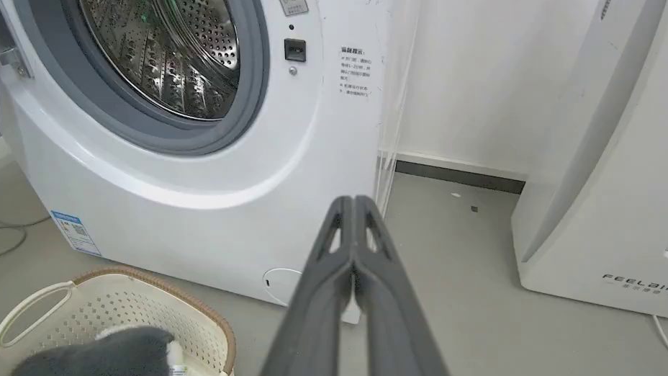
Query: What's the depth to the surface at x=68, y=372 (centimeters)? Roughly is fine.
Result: 45 cm
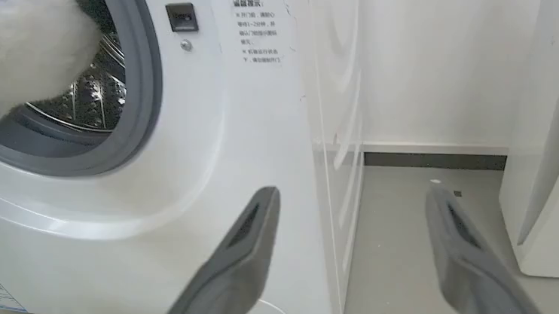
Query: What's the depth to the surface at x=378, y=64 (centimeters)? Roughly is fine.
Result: 79 cm
